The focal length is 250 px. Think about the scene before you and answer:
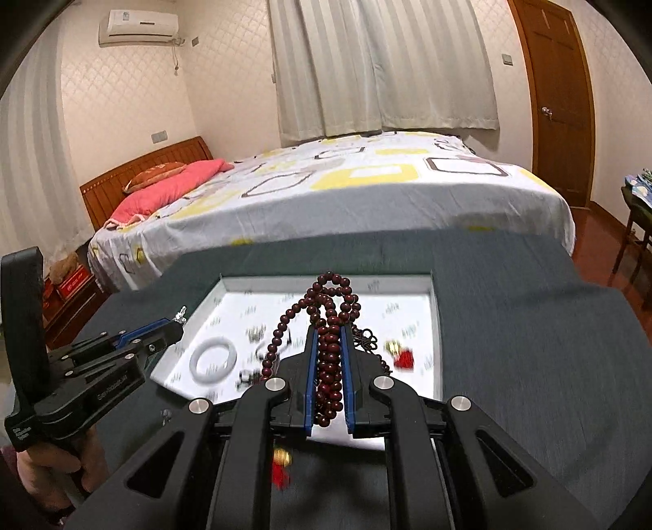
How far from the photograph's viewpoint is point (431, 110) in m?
1.352

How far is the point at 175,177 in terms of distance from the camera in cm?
124.6

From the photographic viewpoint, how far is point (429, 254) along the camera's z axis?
40.4 centimetres

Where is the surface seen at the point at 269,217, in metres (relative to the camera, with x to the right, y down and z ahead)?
(-0.146, -0.136, 0.588)

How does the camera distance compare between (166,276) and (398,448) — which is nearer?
(398,448)

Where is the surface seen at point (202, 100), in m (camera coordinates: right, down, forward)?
(-1.172, -1.601, 1.677)

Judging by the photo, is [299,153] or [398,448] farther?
[299,153]

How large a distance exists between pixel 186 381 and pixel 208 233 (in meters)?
0.506

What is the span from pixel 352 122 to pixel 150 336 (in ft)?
6.055

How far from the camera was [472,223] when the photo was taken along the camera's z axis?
45.6 centimetres

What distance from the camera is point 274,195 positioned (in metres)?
0.615

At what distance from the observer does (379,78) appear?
1340mm

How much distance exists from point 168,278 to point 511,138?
88.72 inches

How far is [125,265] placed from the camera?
86.0 centimetres

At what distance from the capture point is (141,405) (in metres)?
0.229

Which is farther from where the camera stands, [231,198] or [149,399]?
[231,198]

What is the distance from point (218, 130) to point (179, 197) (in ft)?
3.679

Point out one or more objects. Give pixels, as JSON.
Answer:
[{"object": "bunched dark red bead necklace", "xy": [326, 326]}, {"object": "white jade bangle", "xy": [213, 361]}]
